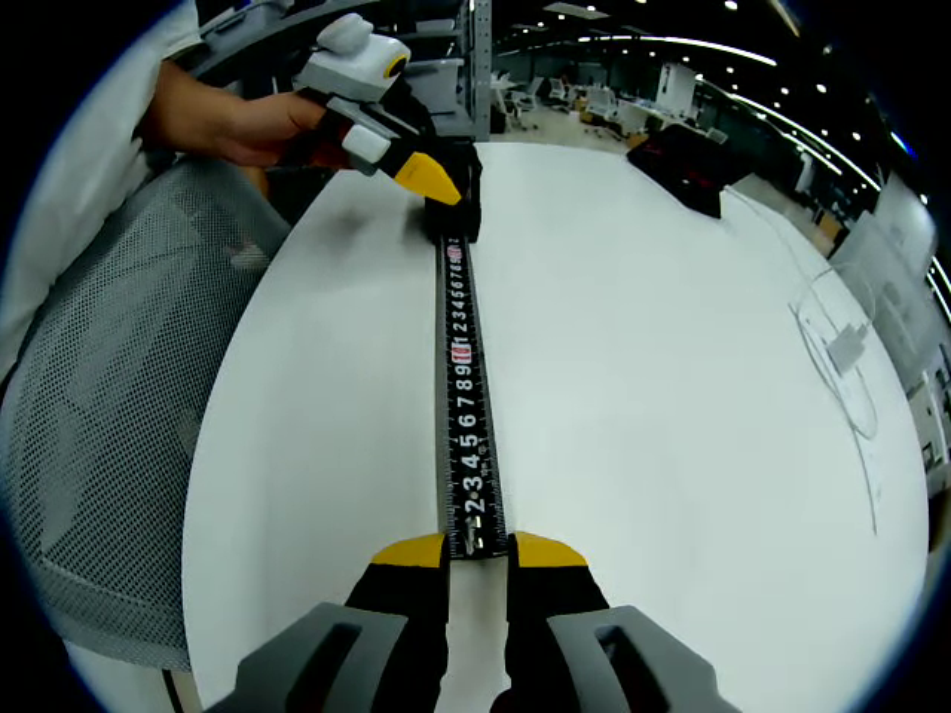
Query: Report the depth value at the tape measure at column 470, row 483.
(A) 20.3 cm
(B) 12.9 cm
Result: (B) 12.9 cm
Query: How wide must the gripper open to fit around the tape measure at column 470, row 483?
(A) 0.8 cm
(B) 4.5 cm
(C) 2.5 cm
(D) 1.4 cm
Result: (C) 2.5 cm
